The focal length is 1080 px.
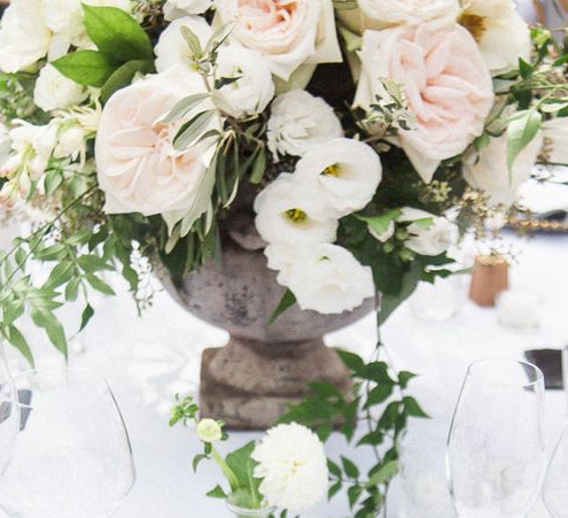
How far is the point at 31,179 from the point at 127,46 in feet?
0.45

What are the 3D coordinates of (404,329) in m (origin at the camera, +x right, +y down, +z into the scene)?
(0.15, 0.09, 1.32)

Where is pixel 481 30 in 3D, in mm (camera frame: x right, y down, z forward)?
(177, -204, 953)

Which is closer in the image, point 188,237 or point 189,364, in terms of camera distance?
point 188,237

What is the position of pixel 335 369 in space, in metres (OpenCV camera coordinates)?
(0.05, 0.11, 1.12)

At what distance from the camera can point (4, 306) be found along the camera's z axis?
0.93 metres

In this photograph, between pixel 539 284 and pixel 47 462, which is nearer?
pixel 47 462

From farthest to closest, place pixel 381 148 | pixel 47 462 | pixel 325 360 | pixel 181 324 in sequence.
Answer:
pixel 181 324, pixel 325 360, pixel 381 148, pixel 47 462

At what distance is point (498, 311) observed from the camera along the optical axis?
1.32 meters

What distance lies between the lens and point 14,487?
0.77 m

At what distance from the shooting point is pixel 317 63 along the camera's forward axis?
922 millimetres

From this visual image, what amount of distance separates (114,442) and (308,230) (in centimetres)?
24

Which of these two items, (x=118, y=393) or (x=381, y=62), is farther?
(x=118, y=393)

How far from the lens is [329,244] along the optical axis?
90 centimetres

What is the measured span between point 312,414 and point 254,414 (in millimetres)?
123

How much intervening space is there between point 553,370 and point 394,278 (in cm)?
34

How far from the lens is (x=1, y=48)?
983mm

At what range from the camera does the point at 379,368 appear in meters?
1.01

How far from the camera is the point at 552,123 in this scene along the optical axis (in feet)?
3.26

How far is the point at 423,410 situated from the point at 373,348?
193mm

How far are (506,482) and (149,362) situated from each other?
0.58m

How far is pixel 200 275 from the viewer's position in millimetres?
1010

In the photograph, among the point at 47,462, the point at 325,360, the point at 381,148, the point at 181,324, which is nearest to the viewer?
the point at 47,462
